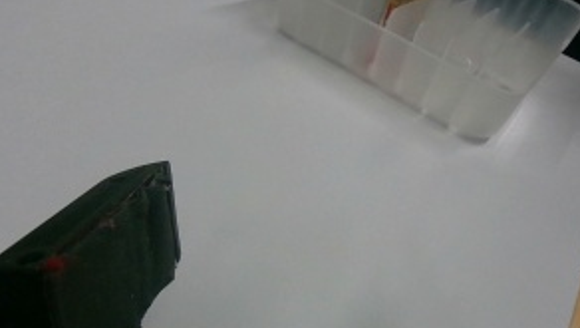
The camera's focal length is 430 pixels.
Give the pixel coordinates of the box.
(475,78)
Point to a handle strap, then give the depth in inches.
No handle strap visible.
